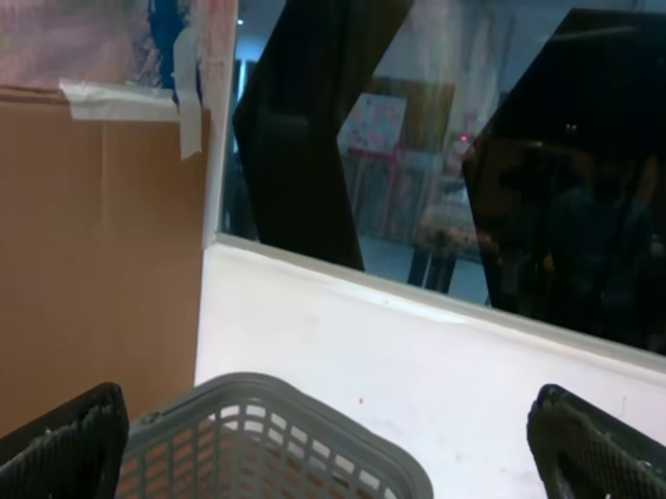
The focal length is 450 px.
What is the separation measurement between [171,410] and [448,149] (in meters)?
0.517

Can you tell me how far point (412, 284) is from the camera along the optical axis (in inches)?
28.98

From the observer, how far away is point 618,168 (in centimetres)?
59.5

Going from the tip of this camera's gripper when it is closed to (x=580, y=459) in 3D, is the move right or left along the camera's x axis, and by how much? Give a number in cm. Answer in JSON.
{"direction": "right", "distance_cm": 4.5}

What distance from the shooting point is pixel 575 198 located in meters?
0.621

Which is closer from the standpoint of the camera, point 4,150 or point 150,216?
point 4,150

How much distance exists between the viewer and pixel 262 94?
0.770 metres

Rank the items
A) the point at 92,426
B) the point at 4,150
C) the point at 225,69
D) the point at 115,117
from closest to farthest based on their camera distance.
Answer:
the point at 92,426 → the point at 4,150 → the point at 115,117 → the point at 225,69

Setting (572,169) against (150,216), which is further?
(150,216)

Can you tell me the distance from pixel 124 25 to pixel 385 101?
372 mm

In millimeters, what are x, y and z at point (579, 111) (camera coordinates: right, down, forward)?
(325, -182, 597)

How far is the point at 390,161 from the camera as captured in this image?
708 millimetres

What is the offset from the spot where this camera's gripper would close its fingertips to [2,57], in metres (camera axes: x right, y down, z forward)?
(-0.335, -0.230, 0.354)

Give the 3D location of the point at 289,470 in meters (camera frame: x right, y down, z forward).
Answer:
(-0.057, 0.288, 0.582)

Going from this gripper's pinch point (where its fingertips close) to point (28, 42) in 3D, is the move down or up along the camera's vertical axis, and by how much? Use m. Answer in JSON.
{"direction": "up", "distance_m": 0.254}

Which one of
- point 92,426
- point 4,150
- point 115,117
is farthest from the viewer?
point 115,117

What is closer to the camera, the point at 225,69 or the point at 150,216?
the point at 150,216

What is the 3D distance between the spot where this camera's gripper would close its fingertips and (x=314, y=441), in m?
0.532

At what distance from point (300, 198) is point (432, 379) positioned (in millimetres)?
370

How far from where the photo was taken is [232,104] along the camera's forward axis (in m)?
0.798

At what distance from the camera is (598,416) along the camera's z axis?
3.00 inches

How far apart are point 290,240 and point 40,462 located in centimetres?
74.2

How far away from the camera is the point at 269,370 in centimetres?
83.8

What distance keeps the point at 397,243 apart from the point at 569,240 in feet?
0.813

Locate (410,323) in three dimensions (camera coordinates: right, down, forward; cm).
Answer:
(12.2, 11.8, 71.9)

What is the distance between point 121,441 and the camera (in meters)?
0.095

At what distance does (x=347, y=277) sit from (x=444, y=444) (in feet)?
1.022
